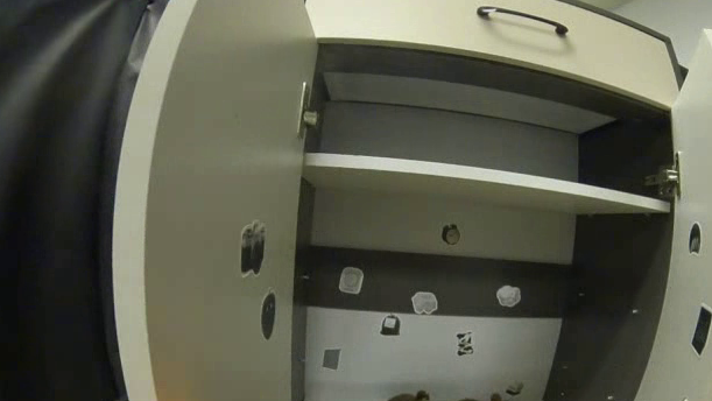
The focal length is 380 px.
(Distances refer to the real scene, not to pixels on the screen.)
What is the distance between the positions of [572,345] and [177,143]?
67.7 cm

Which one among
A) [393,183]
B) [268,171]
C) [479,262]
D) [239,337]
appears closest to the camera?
[239,337]

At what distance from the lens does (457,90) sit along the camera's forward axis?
49.9 centimetres

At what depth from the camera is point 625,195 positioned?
0.375 m

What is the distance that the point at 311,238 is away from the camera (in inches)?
23.88

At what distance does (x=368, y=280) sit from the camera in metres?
0.599

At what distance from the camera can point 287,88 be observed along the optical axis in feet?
0.951

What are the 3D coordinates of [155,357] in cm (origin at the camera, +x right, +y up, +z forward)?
(-7.3, -6.0, 10.8)

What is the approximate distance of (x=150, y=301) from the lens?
111mm

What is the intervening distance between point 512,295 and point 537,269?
2.78 inches

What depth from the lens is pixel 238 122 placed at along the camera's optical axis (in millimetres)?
193

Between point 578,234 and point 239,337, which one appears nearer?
point 239,337

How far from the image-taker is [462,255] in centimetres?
60.0

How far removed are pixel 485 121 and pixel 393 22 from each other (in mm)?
310

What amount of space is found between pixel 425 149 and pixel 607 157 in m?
0.317

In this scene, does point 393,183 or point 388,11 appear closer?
point 388,11

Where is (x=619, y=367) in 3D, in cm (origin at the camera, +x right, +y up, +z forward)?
(38.7, -25.8, 39.0)

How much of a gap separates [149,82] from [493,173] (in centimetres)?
35.4

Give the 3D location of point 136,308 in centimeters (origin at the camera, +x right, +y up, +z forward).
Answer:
(-7.5, -3.8, 10.6)

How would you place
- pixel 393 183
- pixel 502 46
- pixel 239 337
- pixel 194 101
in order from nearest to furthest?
1. pixel 194 101
2. pixel 239 337
3. pixel 502 46
4. pixel 393 183

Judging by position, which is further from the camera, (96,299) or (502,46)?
(96,299)

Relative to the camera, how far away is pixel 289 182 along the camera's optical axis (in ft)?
1.116

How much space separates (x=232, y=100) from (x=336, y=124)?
0.446 meters
